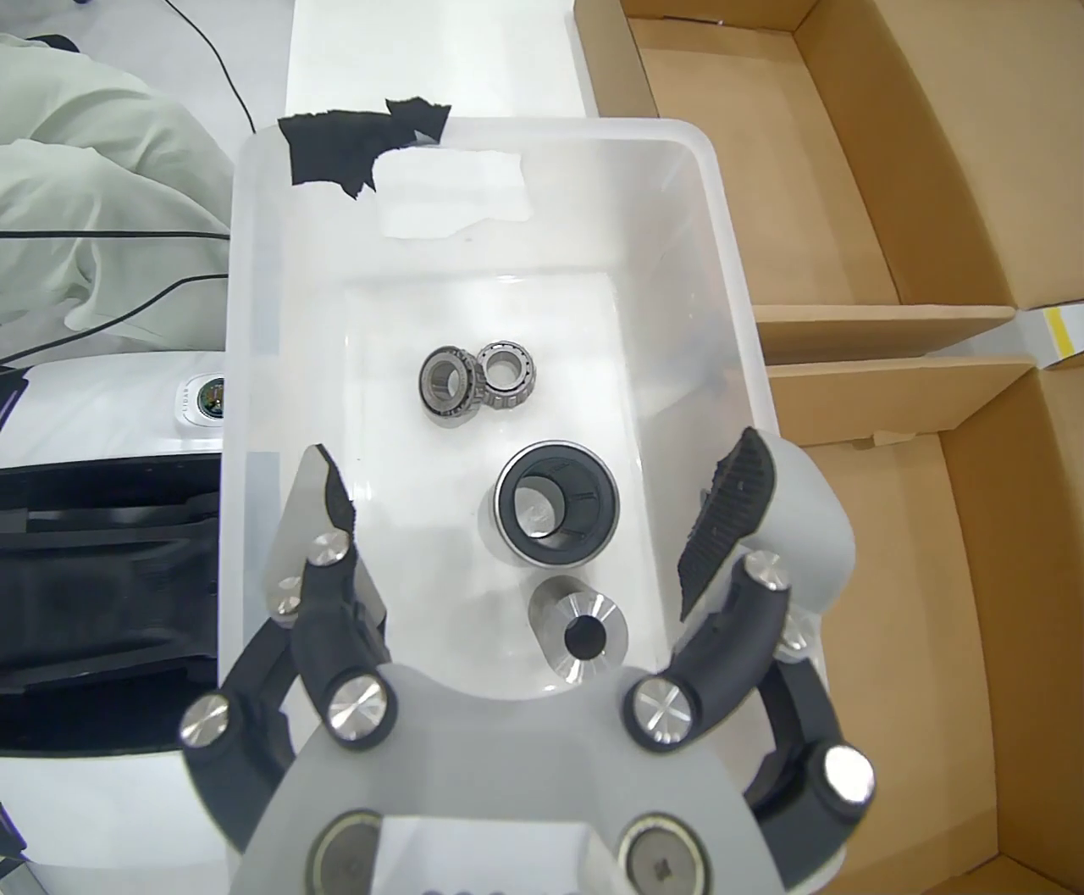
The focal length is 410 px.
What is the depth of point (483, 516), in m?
0.223
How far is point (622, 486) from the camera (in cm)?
23.3
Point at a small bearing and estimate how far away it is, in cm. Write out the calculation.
Pixel: (506, 364)
Opposite edges: (502, 342), (513, 407)
Apparent span = sqrt((513 - 502)^2 + (407 - 342)^2) = 66 px
True span: about 3.7 cm
Depth = focal length * true span / apparent span = 410 * 3.7 / 66 = 23.0 cm
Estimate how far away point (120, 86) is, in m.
0.392
